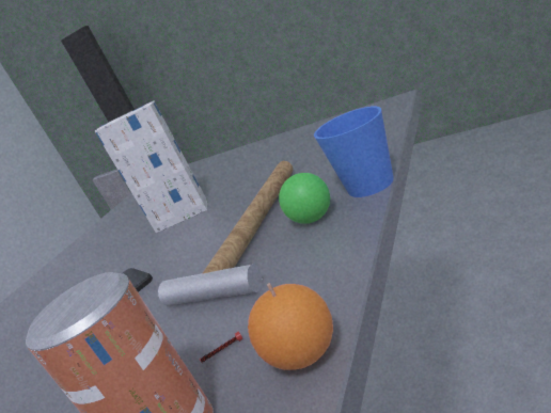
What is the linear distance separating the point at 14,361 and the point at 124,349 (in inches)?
14.11

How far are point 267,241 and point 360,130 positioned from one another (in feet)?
0.523

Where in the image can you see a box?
(153,167)

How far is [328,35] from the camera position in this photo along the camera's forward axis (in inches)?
109.27

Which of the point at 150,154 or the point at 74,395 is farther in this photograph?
the point at 150,154

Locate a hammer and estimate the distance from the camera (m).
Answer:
[230,254], 0.482 m

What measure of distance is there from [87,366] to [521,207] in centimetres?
198.3

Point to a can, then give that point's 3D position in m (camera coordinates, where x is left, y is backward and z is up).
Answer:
(122,372), at (0.086, -0.251, -0.093)

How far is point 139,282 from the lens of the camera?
0.547 m

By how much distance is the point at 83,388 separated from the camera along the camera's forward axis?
0.815 feet

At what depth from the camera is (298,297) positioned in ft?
0.999

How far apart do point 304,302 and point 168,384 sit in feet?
0.327

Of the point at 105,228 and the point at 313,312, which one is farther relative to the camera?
the point at 105,228

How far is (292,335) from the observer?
0.291m

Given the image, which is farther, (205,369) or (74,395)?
(205,369)

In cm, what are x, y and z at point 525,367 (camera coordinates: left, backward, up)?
(-67.7, -125.0, -43.7)

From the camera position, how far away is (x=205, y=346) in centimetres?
38.9

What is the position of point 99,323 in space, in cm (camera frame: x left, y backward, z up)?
(9.5, -24.2, -6.4)

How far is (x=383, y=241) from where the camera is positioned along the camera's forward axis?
0.432 meters

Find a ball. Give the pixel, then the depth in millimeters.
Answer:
(304, 197), 481 millimeters

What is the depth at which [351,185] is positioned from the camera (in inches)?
20.24
